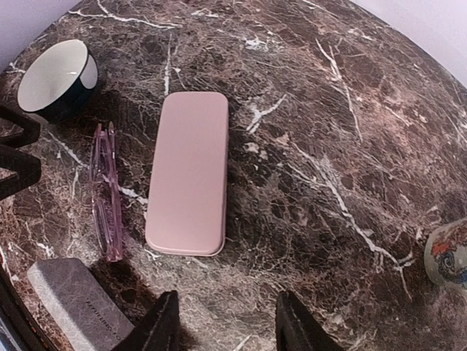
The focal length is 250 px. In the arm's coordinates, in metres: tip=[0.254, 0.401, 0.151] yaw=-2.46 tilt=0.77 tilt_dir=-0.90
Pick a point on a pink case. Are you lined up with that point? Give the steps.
Pink case: at (185, 223)
Spot straight below the gripper: (227, 277)
Offset right in the picture ≈ -0.036 m
Offset up in the picture ≈ 0.048 m
Picture right, in the arm's axes = (cos(yaw), sin(yaw)) = (cos(-2.46), sin(-2.46)) = (-0.777, -0.630)
Picture up, in the arm's axes = (-sin(yaw), cos(yaw)) = (0.630, -0.777)
Move = offset right × picture right + offset up × picture up = -0.036 × (-0.777, -0.630) + 0.048 × (0.630, -0.777) = (0.058, -0.015) m
New position = tip + move = (0.254, 0.401) + (0.058, -0.015) = (0.312, 0.386) m
Length of the move = √(0.058² + (-0.015)²) = 0.060 m
Lined up (within 0.02 m)? 0.060 ≥ 0.02, so no
